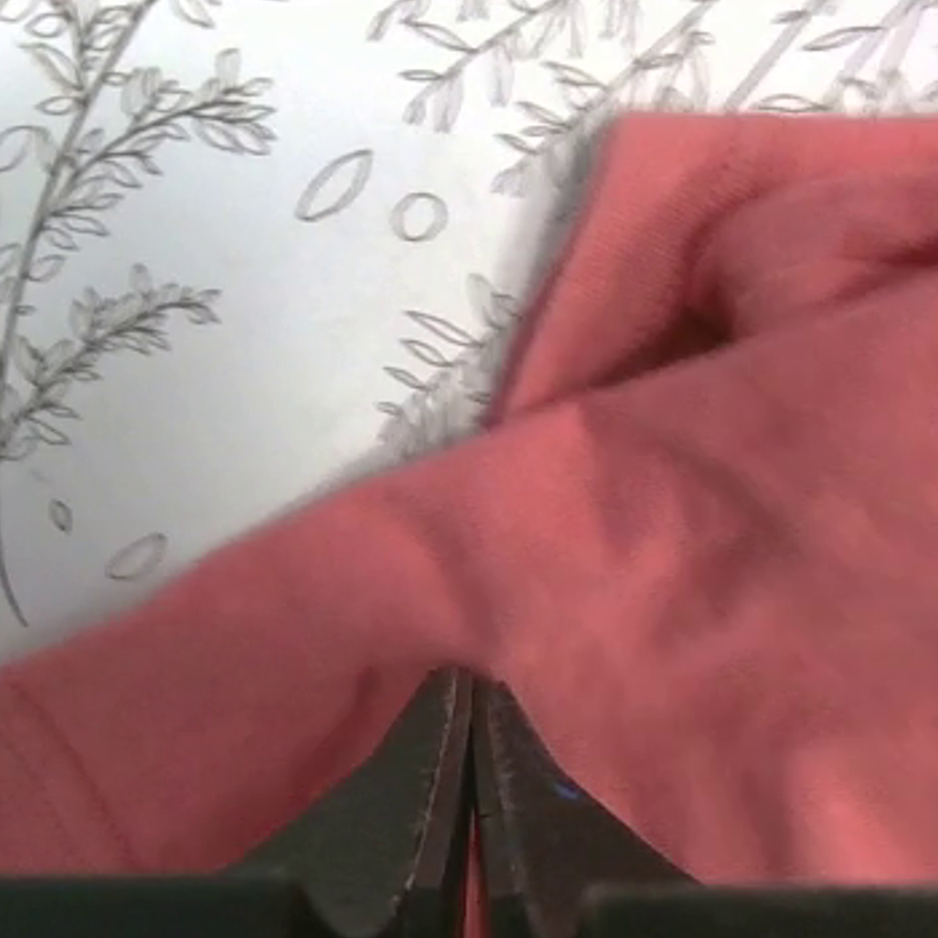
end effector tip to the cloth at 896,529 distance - 6.1 cm.
